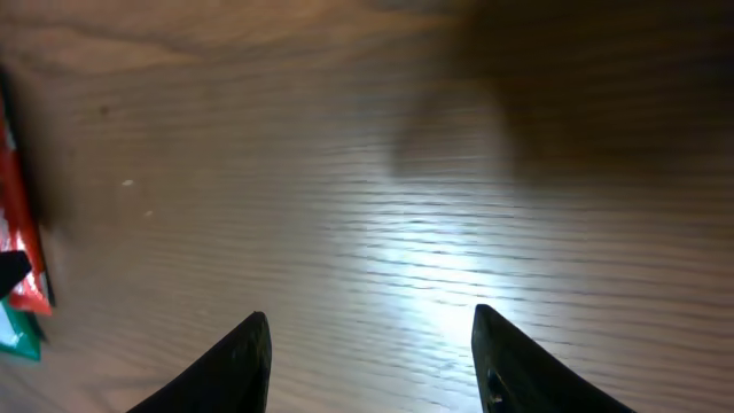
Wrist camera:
**Question:** Is the pale green packet at (18, 339) further left than the gripper is?
**Answer:** Yes

**Question:** What lateral offset do the fingertips have to make up to be aligned with the red packet at (18, 230)? Measure in millimeters.
**Answer:** left 205

**Question:** Quick one: depth of the red packet at (18, 230)? Measure in millimeters.
**Answer:** 219

**Question:** Still short of the pale green packet at (18, 339) after the jaws advance 300 millimeters straight ahead?
**Answer:** No

